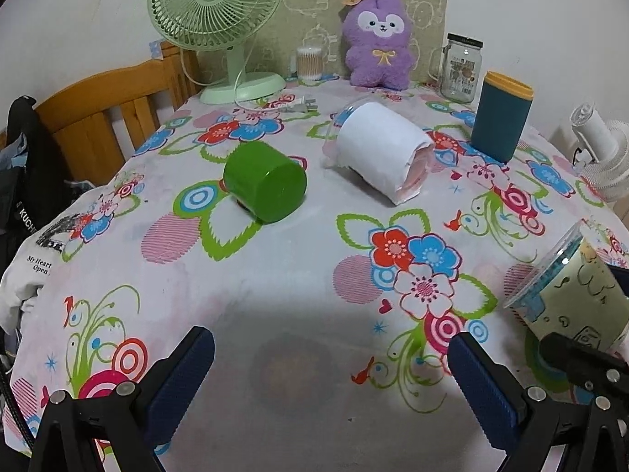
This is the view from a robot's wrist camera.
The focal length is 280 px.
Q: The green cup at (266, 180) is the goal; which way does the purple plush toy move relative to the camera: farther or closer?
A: Closer.
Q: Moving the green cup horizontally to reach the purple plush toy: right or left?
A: Right.
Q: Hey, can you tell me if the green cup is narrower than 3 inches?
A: Yes.
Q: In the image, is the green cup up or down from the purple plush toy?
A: Down.
